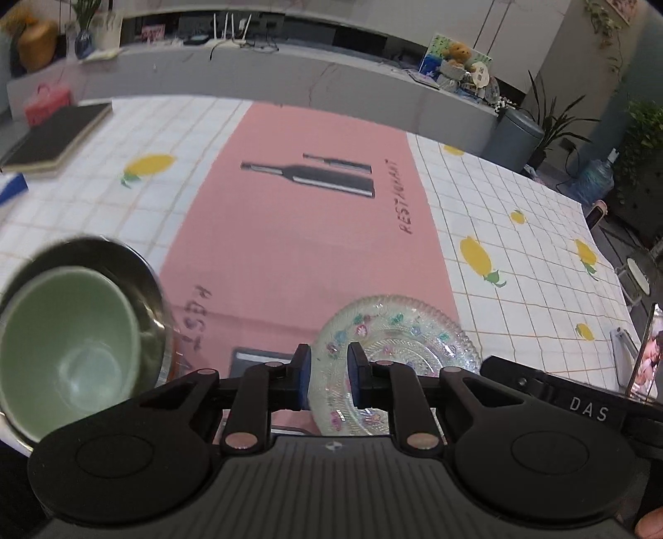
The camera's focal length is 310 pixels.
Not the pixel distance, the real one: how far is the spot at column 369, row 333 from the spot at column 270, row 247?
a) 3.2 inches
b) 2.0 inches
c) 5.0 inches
c
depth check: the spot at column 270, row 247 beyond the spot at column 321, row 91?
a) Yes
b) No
b
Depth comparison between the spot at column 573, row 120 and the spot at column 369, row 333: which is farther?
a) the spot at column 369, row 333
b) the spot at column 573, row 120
b
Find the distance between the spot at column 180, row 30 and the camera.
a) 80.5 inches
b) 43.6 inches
b
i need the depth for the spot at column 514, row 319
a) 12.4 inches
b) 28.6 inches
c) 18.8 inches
a
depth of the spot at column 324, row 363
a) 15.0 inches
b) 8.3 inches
b
